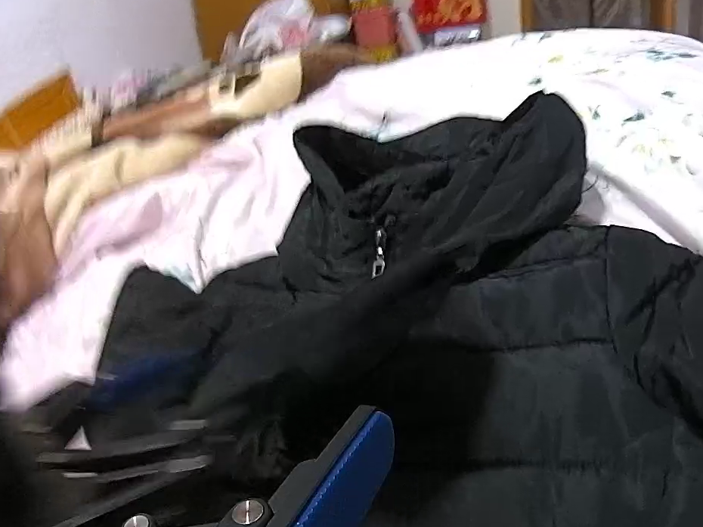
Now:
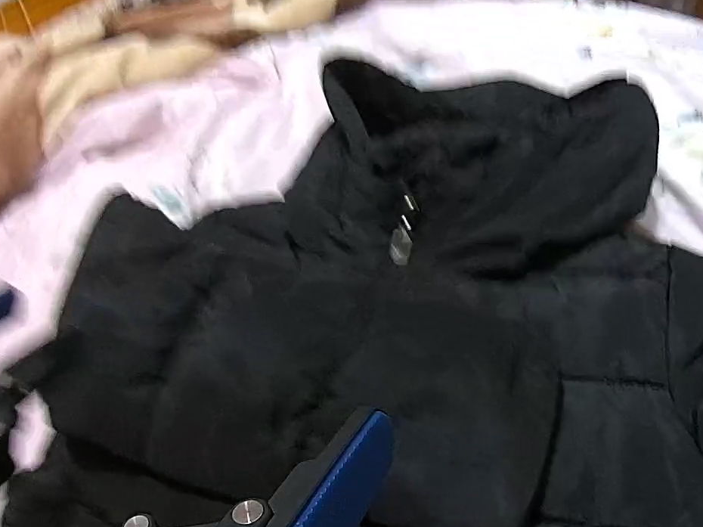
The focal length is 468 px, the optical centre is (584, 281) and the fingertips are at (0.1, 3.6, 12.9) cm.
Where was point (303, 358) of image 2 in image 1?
[303, 374]
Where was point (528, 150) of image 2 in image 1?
[474, 171]
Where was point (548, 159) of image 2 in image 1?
[490, 175]
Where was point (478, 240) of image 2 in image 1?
[438, 253]
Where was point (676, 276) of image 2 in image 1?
[613, 250]
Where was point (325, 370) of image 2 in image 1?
[322, 381]
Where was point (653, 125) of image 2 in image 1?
[576, 126]
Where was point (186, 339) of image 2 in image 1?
[205, 373]
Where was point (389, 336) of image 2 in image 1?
[373, 343]
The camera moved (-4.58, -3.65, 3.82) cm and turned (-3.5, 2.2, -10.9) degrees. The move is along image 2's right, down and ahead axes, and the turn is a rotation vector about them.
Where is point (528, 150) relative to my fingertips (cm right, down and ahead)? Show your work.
Match in image 1: (474, 171)
Lens distortion: small
Without the rotation = (474, 171) rotated by (3.5, -2.2, 10.9) degrees = (479, 118)
Shift in x = 479 - 528 = -49 px
Pixels from centre = 479 - 584 = -105 px
Depth = (focal length · move right - pixels from centre · move ahead) / shift = (468 · (-4.58) - (-105) · 3.82) / (-49) = (-2143.44 - (-401.1)) / (-49) = -1742.34 / (-49) = 35.6 cm
Right of the camera ≈ -4.4 cm
Down from the camera ≈ -10.3 cm
From the fingertips = (right, down, depth) - fingertips = (-4.4, -10.3, 35.6) - (0.1, 3.6, 12.9) = (-4.5, -13.9, 22.7) cm
Would closing now pinch that exact spot? no
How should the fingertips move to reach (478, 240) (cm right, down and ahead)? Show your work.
Match in image 1: (438, 253)
Lens distortion: too large to triangulate
Estimated depth ≈ 29.8 cm
Right of the camera ≈ -6.9 cm
Down from the camera ≈ -2.6 cm
From the fingertips = (right, down, depth) - fingertips = (-6.9, -2.6, 29.8) - (0.1, 3.6, 12.9) = (-7.0, -6.2, 16.9) cm
Would closing now pinch that exact spot? no
